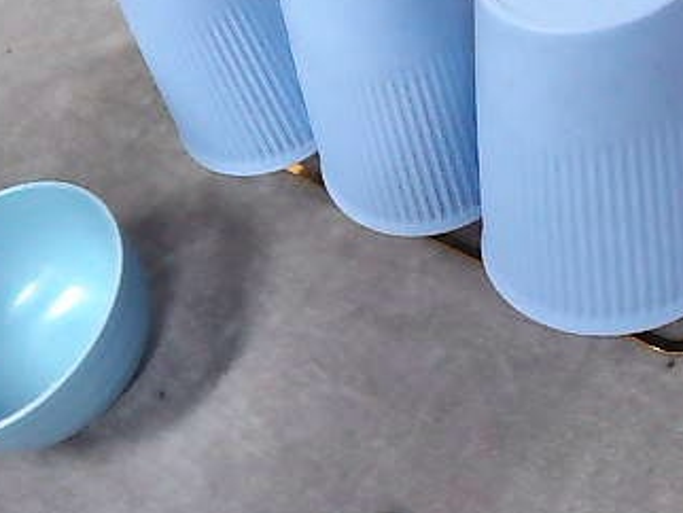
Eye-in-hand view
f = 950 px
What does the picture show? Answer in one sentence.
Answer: A shiny light blue bowl tipped on its side and some ribbed blue plastic cups are on a mottled grey surface.
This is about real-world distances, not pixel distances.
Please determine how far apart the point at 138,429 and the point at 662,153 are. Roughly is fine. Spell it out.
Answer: Twenty-five centimetres
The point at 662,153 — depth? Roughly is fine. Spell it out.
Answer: Twenty-five centimetres
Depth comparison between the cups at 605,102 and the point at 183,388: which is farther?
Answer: The point at 183,388
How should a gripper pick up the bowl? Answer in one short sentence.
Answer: Pinch the bowl gently by its rim.
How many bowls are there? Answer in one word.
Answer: One
